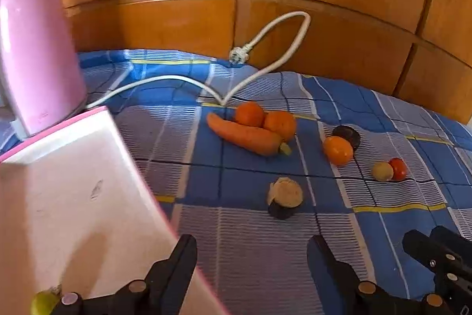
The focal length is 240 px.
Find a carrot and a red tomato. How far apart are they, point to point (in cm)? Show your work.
Carrot: at (258, 140), depth ≈ 26.0 cm
Red tomato: at (400, 170), depth ≈ 26.7 cm
Difference across the image ≈ 18.7 cm
Depth difference = 26.7 - 26.0 = 0.7 cm
Distance = sqrt(difference across the image^2 + depth difference^2) = sqrt(18.7^2 + 0.7^2) = 18.7 cm
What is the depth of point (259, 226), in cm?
20.9
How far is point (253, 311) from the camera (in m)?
0.153
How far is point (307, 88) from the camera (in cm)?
39.3
